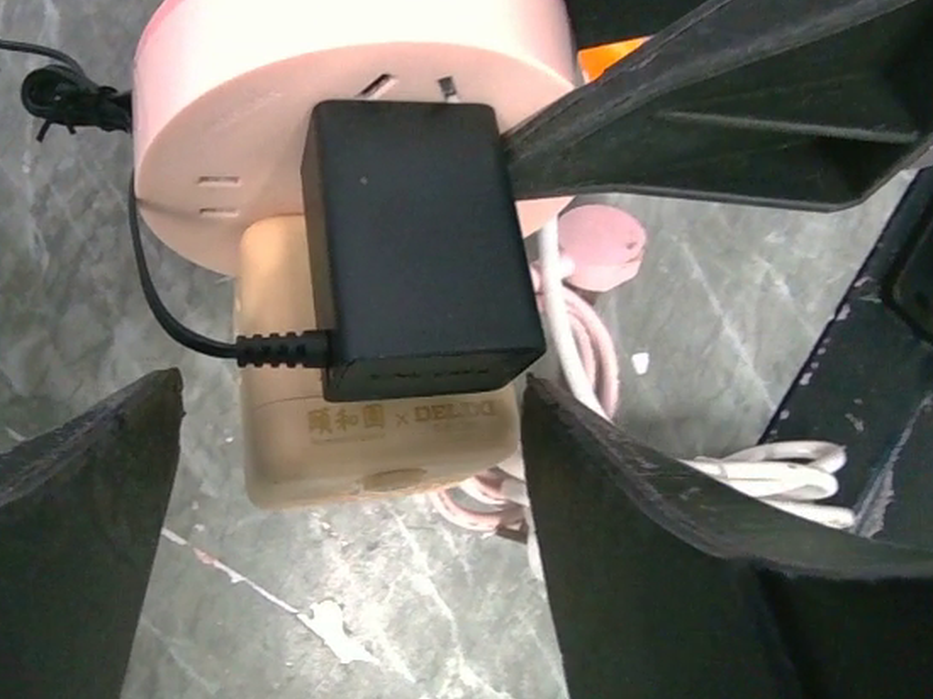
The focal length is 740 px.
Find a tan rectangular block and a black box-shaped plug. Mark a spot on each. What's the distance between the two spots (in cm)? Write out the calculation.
Tan rectangular block: at (341, 433), depth ~ 14.2 cm
Black box-shaped plug: at (418, 246), depth ~ 12.0 cm
Gap in the image plane ~ 3.7 cm
Depth gap = 14.2 - 12.0 = 2.2 cm
Distance = sqrt(gap in the image plane**2 + depth gap**2) = sqrt(3.7**2 + 2.2**2) = 4.3 cm
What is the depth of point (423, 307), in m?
0.115
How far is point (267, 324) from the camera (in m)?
0.156
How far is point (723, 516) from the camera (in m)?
0.078
